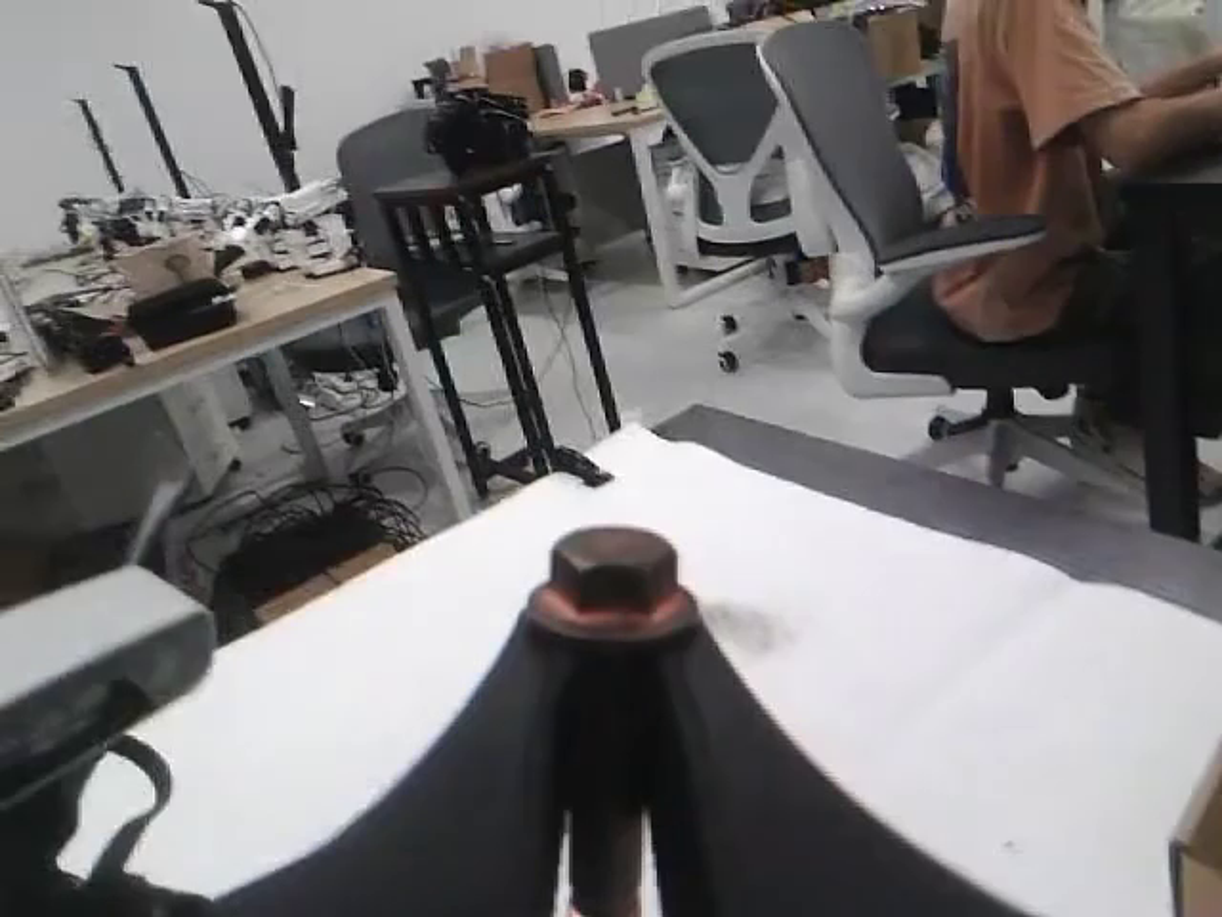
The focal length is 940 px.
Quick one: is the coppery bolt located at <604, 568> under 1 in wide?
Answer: Yep.
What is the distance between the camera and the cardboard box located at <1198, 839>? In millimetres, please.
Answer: 332 mm.
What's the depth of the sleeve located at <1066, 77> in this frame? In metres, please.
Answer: 1.322 m.
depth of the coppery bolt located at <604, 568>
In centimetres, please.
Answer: 10.4 cm.
